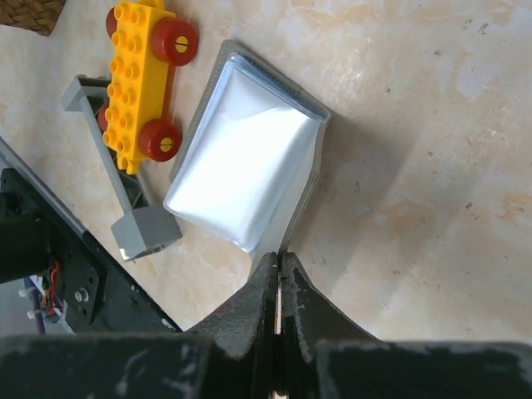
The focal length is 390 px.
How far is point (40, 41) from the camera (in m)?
0.35
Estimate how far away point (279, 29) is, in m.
0.21
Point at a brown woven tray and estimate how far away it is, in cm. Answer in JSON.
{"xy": [26, 8], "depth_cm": 30.6}
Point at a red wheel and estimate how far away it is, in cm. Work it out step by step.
Pixel: (173, 33)
Endpoints: (151, 42), (197, 42)
Apparent size = 197 - 151 = 46 px
True size: about 2.8 cm
Distance = focal length * true size / apparent size = 390 * 2.8 / 46 = 23.7 cm
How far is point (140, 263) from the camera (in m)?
0.33
